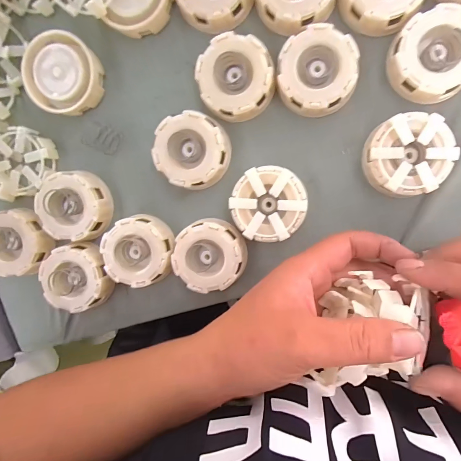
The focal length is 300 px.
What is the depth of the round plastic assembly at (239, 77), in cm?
24.0
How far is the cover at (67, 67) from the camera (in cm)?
25.1
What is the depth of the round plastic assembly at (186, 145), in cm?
25.1
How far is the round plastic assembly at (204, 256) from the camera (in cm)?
26.3
